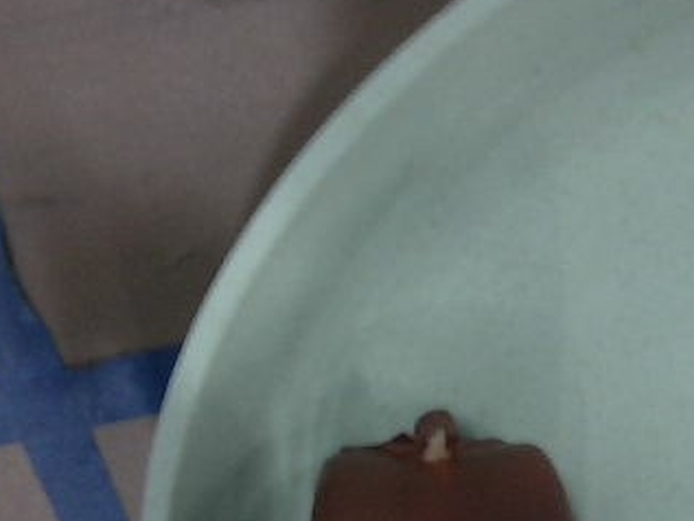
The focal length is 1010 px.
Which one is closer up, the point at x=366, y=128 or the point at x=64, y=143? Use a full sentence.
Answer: Of the point at x=366, y=128 and the point at x=64, y=143, nearest the camera position is the point at x=366, y=128.
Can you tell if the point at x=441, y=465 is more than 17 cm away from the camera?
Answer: no
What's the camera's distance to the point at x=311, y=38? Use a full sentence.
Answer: The distance from the camera to the point at x=311, y=38 is 12.6 cm.
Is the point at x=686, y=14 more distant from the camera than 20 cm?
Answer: no
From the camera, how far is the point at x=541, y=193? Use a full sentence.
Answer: The camera is separated from the point at x=541, y=193 by 13.1 cm.
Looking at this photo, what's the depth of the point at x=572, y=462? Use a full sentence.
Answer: The depth of the point at x=572, y=462 is 15.1 cm.
